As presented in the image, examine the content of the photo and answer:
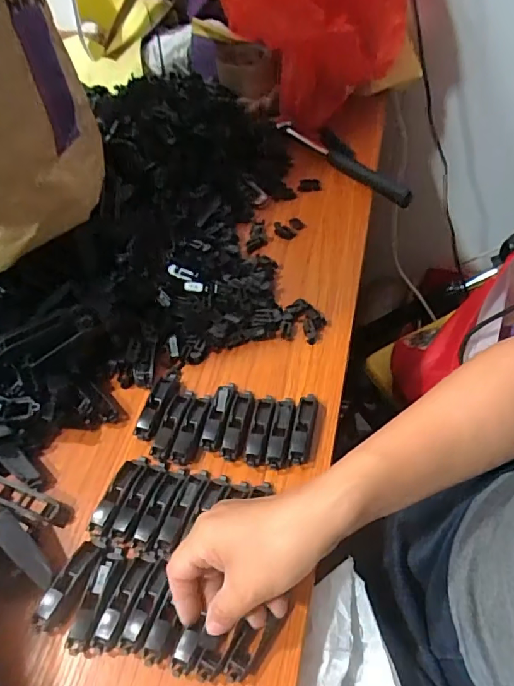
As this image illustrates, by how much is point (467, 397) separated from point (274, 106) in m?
0.650

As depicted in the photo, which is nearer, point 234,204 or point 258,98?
point 234,204

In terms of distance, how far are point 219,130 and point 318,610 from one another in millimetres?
575

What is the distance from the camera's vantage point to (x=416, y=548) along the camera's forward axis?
1.418ft

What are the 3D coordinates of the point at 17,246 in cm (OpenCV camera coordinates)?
(-19.0, -7.1, 44.9)

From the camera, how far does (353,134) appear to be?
2.933 feet

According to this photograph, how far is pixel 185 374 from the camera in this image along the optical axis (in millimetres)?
494

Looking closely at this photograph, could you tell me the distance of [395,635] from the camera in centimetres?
39.1

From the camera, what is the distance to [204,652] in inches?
12.66

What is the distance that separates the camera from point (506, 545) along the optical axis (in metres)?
0.303

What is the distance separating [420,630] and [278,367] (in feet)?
0.895

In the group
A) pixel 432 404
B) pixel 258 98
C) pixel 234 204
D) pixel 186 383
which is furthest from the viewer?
pixel 258 98

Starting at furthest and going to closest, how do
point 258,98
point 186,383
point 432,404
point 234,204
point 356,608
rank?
point 258,98, point 234,204, point 186,383, point 356,608, point 432,404

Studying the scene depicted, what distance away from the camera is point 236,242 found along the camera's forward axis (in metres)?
0.598

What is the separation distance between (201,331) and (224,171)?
247 millimetres

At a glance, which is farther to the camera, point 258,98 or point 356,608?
point 258,98

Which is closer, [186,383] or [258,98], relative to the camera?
[186,383]

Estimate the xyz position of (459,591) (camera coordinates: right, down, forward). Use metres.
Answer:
(0.154, 0.188, 0.327)

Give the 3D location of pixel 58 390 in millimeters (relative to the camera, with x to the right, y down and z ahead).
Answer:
(-169, 49, 458)

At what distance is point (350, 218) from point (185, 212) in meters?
0.199

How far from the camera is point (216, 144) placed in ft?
2.178

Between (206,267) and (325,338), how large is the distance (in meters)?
0.147

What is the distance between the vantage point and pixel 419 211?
106.7 cm
